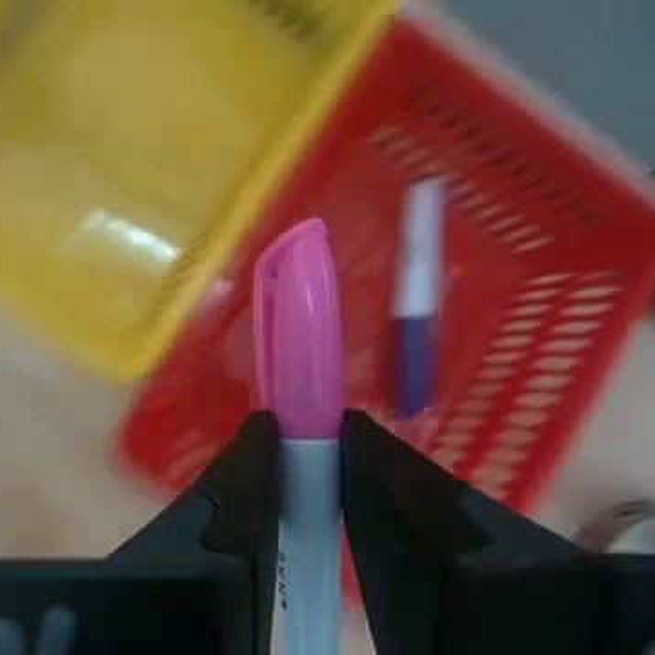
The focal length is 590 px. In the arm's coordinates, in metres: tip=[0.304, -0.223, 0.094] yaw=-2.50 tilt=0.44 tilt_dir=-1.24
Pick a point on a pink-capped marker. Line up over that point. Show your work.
Pink-capped marker: at (299, 337)
Where the gripper would land: (309, 429)
Gap right in the picture ≈ -0.003 m
Gap up in the picture ≈ 0.016 m
Picture right, in the arm's axes = (cos(yaw), sin(yaw)) = (cos(-2.50), sin(-2.50)) = (-0.801, -0.598)
Picture up, in the arm's axes = (-sin(yaw), cos(yaw)) = (0.598, -0.801)
Move = gap right × picture right + gap up × picture up = -0.003 × (-0.801, -0.598) + 0.016 × (0.598, -0.801) = (0.012, -0.011) m
Target = tip + move = (0.304, -0.223) + (0.012, -0.011) = (0.316, -0.234) m
Length of the move = √(0.012² + (-0.011)²) = 0.016 m
Lined up before moving (within 0.02 m)? 0.016 < 0.02, so yes
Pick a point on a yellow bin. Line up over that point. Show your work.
Yellow bin: at (77, 166)
Where the gripper would land: (309, 429)
Gap right in the picture ≈ -0.058 m
Gap up in the picture ≈ 0.082 m
Picture right, in the arm's axes = (cos(yaw), sin(yaw)) = (cos(-2.50), sin(-2.50)) = (-0.801, -0.598)
Picture up, in the arm's axes = (-sin(yaw), cos(yaw)) = (0.598, -0.801)
Move = gap right × picture right + gap up × picture up = -0.058 × (-0.801, -0.598) + 0.082 × (0.598, -0.801) = (0.095, -0.031) m
Target = tip + move = (0.304, -0.223) + (0.095, -0.031) = (0.399, -0.254) m
Length of the move = √(0.095² + (-0.031)²) = 0.100 m
Lined up before moving (within 0.02 m)? 0.100 ≥ 0.02, so no
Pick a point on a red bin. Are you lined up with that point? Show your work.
Red bin: at (523, 310)
Where the gripper would land: (309, 429)
Gap right in the picture ≈ 0.108 m
Gap up in the picture ≈ 0.032 m
Picture right, in the arm's axes = (cos(yaw), sin(yaw)) = (cos(-2.50), sin(-2.50)) = (-0.801, -0.598)
Picture up, in the arm's axes = (-sin(yaw), cos(yaw)) = (0.598, -0.801)
Move = gap right × picture right + gap up × picture up = 0.108 × (-0.801, -0.598) + 0.032 × (0.598, -0.801) = (-0.067, -0.090) m
Target = tip + move = (0.304, -0.223) + (-0.067, -0.090) = (0.237, -0.313) m
Length of the move = √((-0.067)² + (-0.090)²) = 0.112 m
Lined up (within 0.02 m)? 0.112 ≥ 0.02, so no
